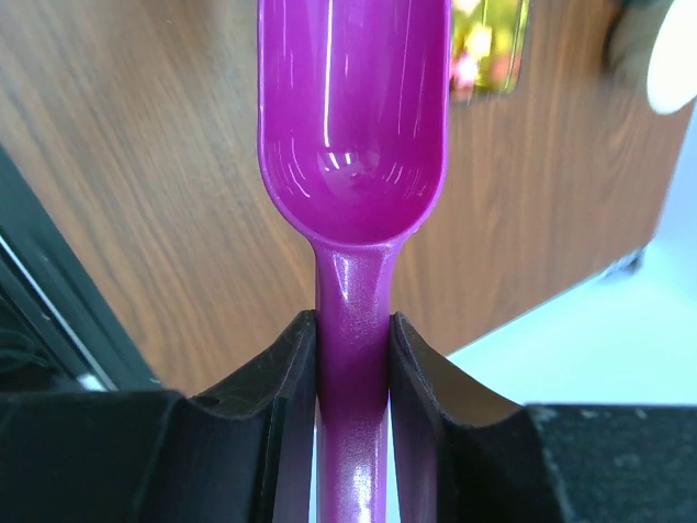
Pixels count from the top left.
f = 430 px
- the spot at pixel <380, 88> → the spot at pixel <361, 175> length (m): 0.028
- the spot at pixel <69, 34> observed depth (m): 0.242
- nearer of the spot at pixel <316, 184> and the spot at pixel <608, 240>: spot at pixel <316, 184>
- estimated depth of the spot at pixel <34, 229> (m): 0.293
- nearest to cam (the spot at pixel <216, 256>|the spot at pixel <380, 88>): spot at pixel <380, 88>
